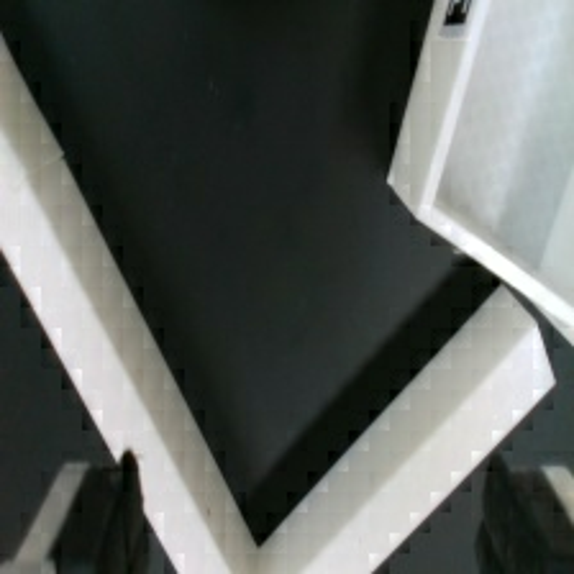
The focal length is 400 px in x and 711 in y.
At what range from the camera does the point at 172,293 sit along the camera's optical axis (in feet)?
0.659

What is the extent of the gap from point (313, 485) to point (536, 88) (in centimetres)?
15.5

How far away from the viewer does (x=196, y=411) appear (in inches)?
8.37

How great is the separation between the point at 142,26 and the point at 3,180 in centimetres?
6.6

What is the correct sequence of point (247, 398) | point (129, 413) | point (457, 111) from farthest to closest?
point (247, 398) > point (129, 413) > point (457, 111)

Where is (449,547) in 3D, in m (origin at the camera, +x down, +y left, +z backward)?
(0.085, -0.090, -0.231)

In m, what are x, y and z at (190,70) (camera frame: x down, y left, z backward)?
(-0.054, 0.045, -0.183)

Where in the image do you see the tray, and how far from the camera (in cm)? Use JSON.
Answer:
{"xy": [500, 155], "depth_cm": 19.2}

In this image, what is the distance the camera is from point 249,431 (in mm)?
215

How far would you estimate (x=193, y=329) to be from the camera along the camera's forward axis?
20.4 cm

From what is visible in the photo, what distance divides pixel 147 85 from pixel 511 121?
0.168 m

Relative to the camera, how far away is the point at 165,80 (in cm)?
18.3

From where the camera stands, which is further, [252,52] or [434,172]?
[252,52]

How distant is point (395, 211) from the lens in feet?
0.645

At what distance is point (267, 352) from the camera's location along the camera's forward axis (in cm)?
20.8

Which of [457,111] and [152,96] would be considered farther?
[152,96]

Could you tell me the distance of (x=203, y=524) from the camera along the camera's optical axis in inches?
7.39

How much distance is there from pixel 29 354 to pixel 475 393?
0.216 metres
